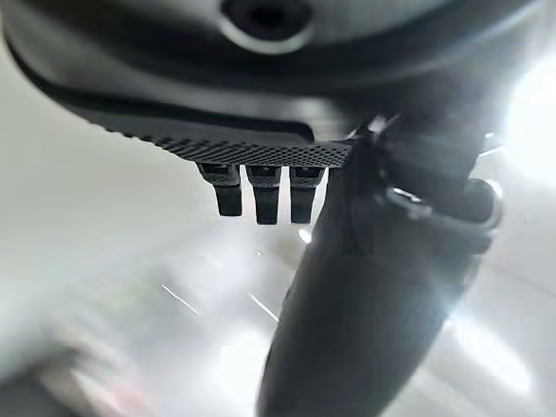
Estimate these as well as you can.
sensor-to-spot at pixel (40, 81) distance - 3 inches.
camera range to the spot at pixel (288, 376) - 4 inches.
distance from camera to the spot at pixel (347, 362) - 3 inches.
